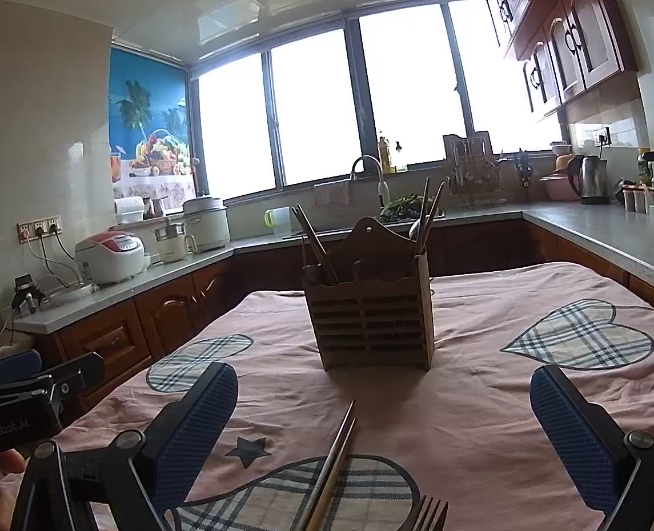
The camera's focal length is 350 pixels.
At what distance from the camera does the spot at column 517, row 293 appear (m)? Close to 0.56 m.
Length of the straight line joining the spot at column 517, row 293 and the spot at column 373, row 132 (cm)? 186 cm
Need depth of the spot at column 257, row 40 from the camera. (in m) Estimated at 2.24 m.
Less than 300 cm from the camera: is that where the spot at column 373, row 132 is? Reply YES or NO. YES.
